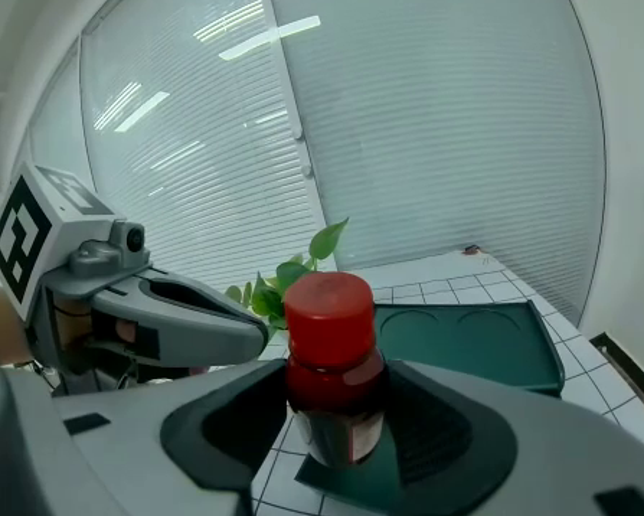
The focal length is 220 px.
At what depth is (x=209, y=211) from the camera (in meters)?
0.736

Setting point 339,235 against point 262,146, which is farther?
point 262,146

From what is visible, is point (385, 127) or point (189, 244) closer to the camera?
point (385, 127)

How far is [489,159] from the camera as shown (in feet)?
1.659

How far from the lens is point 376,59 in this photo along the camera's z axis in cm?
47.5

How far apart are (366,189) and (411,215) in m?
0.156

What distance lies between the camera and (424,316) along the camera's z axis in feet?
0.958

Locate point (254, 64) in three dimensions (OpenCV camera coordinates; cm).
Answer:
(-21.9, -59.7, 52.8)

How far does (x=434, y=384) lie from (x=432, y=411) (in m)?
0.010

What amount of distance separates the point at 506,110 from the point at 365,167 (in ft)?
1.563

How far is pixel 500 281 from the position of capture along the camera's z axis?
399mm

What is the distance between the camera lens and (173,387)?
0.065 m

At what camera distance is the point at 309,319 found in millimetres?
77

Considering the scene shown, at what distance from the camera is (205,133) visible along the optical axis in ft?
2.088

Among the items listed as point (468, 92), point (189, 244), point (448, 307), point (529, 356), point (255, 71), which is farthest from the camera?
point (189, 244)

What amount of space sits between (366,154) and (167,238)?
0.846 metres

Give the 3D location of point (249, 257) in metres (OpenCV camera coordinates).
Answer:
(-0.260, -0.002, 0.769)

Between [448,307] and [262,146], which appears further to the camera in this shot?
[262,146]

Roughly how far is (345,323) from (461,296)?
1.445ft

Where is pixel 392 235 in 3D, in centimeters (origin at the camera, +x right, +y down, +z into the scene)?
(21.7, -6.9, 64.6)

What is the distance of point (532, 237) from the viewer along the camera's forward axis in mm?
545

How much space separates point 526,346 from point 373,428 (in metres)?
0.225

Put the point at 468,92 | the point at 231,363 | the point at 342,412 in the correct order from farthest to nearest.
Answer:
the point at 468,92 > the point at 231,363 > the point at 342,412
